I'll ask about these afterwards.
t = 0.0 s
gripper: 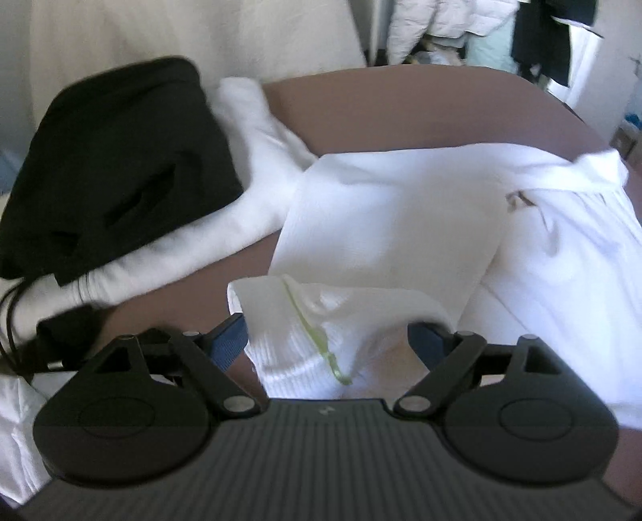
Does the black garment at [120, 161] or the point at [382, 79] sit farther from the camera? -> The point at [382, 79]
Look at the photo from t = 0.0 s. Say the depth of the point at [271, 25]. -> 48.7 centimeters
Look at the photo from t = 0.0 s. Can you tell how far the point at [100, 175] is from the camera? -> 21.4 centimeters
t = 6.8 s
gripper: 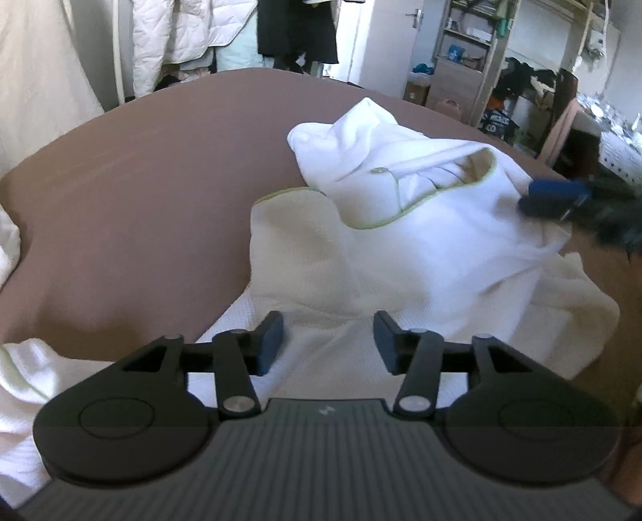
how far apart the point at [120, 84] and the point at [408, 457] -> 111.6 centimeters
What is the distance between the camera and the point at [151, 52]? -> 65.3 centimeters
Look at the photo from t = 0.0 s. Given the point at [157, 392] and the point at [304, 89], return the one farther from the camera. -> The point at [304, 89]
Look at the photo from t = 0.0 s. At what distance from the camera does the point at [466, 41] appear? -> 81.6 centimeters
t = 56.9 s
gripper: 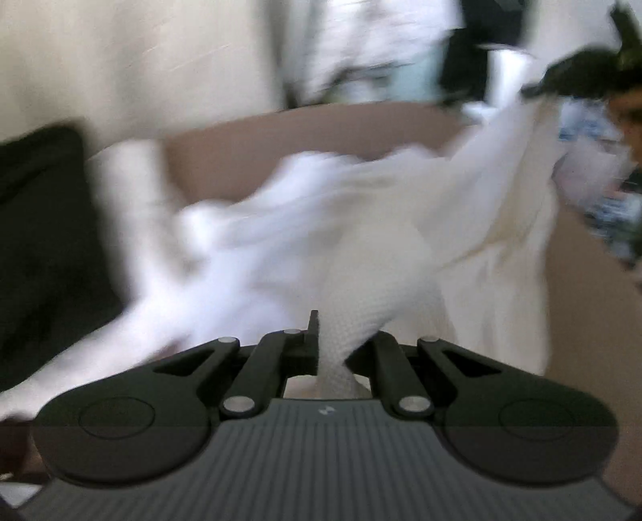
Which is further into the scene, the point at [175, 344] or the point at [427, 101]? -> The point at [427, 101]
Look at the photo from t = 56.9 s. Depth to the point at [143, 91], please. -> 45.5 centimeters
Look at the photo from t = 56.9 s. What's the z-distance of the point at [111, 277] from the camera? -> 22.3 centimeters
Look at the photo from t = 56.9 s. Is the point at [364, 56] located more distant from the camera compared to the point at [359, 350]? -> Yes
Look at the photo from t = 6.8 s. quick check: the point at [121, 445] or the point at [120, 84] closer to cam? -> The point at [121, 445]
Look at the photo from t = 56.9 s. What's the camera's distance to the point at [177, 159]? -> 40.5 centimeters
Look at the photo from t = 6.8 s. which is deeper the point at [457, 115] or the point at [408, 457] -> The point at [457, 115]
